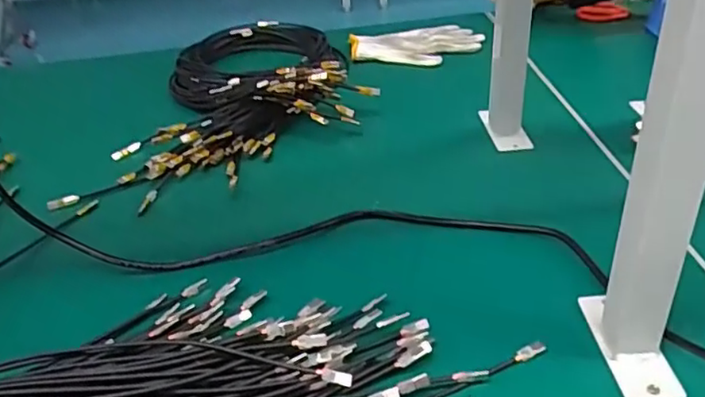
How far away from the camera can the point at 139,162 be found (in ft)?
2.49

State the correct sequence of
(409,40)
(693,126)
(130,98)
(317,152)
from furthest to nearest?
1. (130,98)
2. (409,40)
3. (317,152)
4. (693,126)

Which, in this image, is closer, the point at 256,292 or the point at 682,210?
the point at 682,210

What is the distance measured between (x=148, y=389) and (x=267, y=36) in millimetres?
755

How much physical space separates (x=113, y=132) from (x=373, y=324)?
92.1 centimetres

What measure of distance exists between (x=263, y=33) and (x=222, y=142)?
388mm

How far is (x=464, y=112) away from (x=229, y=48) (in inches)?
18.53

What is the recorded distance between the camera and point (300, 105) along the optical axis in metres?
0.75

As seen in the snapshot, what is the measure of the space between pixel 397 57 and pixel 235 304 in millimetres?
539

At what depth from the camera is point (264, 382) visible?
43.3cm

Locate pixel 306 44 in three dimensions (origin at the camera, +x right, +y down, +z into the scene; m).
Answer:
(-0.069, -0.234, 0.954)

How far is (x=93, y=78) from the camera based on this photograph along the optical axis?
119.6 cm

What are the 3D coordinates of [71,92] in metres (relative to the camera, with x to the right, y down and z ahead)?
(-0.520, -0.196, 1.161)

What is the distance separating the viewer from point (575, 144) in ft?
2.34

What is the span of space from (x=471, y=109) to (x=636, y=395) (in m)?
0.42

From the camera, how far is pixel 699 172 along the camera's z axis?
0.35 metres

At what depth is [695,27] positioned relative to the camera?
0.31 metres

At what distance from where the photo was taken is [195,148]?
734 mm

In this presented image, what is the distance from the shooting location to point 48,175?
109.3 centimetres

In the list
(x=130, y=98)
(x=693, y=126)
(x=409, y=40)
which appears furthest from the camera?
(x=130, y=98)

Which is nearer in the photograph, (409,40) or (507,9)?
(507,9)

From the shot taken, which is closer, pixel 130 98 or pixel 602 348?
pixel 602 348

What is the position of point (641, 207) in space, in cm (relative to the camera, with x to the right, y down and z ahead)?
(17.5, 0.5, 38.3)
